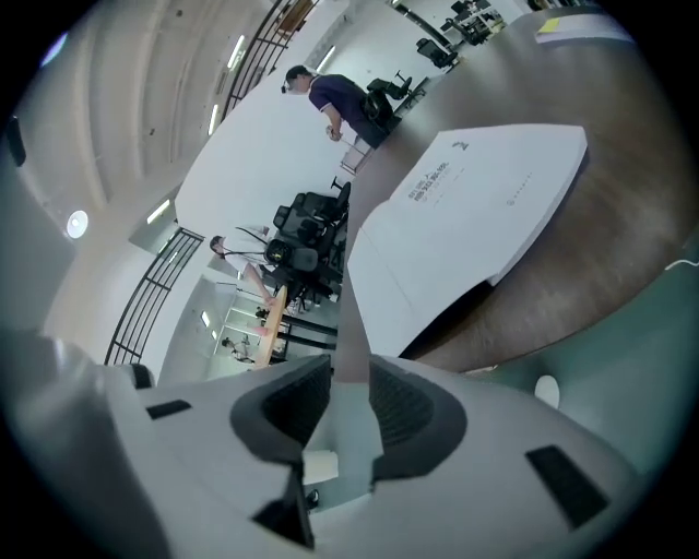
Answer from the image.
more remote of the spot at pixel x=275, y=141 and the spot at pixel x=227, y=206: the spot at pixel x=227, y=206
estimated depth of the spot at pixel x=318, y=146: 205 cm
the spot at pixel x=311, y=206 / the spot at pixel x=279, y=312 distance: 196 cm
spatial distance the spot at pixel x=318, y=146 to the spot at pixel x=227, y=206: 216 cm
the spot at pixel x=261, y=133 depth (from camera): 184 cm
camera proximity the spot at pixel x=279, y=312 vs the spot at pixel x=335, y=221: the spot at pixel x=279, y=312
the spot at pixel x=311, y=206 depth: 253 cm
